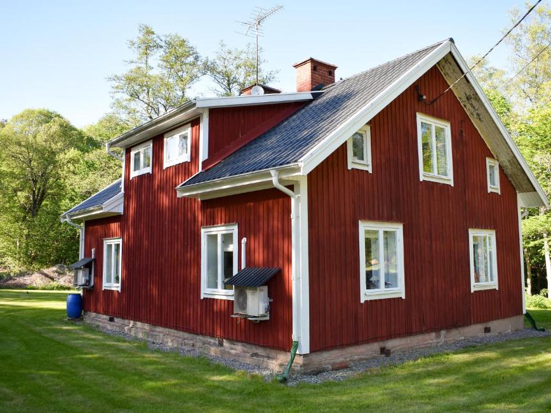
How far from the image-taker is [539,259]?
89.3ft

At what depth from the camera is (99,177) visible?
32690mm

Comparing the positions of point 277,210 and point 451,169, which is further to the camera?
point 451,169

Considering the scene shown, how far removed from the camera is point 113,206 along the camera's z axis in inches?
510

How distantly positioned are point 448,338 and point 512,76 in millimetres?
20985

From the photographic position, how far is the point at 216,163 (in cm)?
996

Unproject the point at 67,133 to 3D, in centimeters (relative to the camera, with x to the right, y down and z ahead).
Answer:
(-1699, -597, 4018)

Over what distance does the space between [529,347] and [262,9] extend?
1096 centimetres

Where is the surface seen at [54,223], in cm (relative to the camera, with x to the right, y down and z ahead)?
(-1528, 118, 3399)

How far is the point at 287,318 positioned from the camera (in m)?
7.89

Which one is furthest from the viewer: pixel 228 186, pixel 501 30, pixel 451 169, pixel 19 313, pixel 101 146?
pixel 101 146

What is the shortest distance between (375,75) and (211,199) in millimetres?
4865

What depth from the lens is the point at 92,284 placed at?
14555 millimetres

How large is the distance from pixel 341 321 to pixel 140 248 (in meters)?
6.01

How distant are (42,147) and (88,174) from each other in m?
3.79

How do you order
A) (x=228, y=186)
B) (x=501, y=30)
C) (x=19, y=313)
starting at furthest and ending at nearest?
(x=501, y=30) → (x=19, y=313) → (x=228, y=186)

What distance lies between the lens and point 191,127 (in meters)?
10.6

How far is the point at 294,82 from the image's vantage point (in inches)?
559

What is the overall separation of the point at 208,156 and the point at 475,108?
257 inches

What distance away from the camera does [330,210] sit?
329 inches

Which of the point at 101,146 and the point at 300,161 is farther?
the point at 101,146

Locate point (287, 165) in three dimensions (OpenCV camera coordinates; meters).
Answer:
(0.18, -0.61, 7.29)
